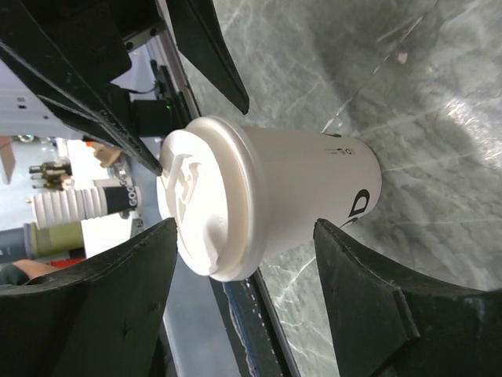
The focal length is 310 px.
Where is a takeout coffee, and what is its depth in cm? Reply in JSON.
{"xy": [290, 195], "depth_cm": 15.2}
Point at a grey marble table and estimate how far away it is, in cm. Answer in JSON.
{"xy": [408, 94], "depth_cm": 18.2}
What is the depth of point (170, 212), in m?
0.183
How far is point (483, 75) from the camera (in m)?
0.149
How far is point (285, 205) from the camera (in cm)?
15.0
